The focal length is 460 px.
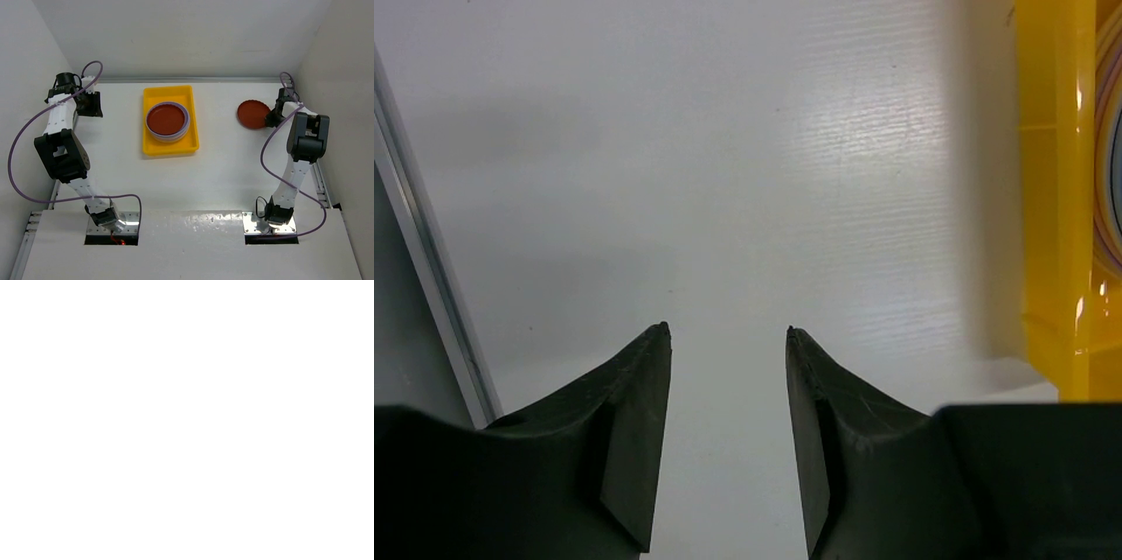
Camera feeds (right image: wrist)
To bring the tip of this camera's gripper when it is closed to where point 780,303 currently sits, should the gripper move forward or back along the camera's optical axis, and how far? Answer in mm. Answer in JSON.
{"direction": "forward", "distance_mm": 151}

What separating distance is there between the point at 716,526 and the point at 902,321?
0.690 ft

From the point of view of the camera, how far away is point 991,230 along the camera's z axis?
296 millimetres

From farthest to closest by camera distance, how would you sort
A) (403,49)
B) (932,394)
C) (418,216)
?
(932,394) → (418,216) → (403,49)

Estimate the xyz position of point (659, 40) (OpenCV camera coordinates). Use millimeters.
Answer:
(-51, -132, 249)

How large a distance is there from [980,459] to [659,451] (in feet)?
0.347

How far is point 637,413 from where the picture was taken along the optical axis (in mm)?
101

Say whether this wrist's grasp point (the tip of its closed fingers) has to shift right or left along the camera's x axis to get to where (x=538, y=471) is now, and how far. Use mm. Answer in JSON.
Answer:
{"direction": "left", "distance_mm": 19}

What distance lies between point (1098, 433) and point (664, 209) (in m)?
0.260

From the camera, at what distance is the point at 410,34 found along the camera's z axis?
9.42 inches

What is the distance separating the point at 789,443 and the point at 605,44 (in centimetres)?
28.2

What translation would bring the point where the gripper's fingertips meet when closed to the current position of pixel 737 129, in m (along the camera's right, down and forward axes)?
(-0.002, -0.107, 0.117)

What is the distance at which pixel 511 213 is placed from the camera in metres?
0.270

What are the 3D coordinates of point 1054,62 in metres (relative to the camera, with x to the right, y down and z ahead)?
(0.152, -0.110, 0.229)

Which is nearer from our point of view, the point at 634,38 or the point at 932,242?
the point at 634,38

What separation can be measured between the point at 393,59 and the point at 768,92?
7.91 inches

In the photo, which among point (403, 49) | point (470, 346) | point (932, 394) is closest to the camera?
point (403, 49)

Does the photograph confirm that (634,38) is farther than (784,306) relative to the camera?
No

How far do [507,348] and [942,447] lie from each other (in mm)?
310

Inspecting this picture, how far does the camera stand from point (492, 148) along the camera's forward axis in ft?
0.847

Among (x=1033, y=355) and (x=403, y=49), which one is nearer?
(x=403, y=49)

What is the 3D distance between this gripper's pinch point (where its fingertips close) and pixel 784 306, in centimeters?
15.4

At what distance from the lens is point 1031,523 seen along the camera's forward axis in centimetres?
3.0

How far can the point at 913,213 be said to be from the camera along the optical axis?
0.289m

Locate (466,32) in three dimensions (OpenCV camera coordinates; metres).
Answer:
(-0.152, -0.132, 0.241)

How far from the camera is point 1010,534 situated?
3.1 centimetres

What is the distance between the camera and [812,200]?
281 millimetres
